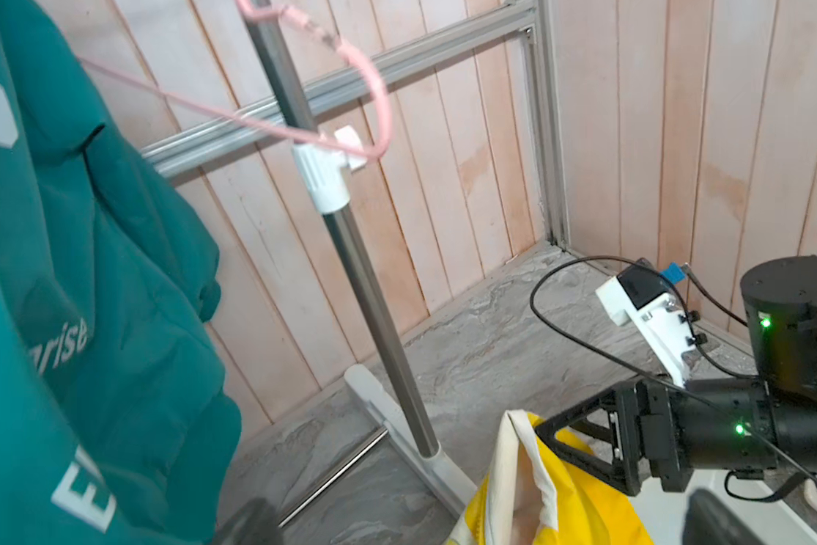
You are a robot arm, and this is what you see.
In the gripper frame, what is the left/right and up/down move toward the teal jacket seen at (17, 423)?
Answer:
0.151 m left, 0.035 m down
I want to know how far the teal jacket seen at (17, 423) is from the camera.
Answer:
approx. 0.160 m
